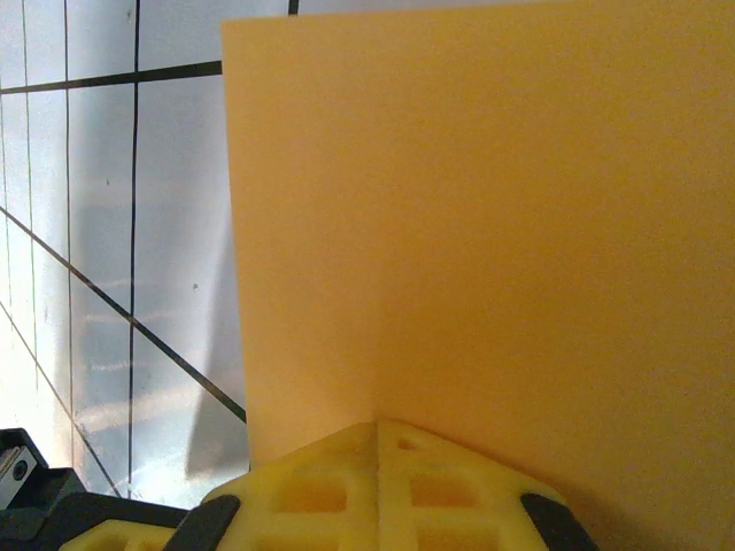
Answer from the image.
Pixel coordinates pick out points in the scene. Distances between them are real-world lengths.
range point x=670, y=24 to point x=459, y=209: 33mm
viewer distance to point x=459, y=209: 70mm
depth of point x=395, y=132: 75mm
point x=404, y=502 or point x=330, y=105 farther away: point x=330, y=105
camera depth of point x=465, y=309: 73mm
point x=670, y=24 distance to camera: 53mm
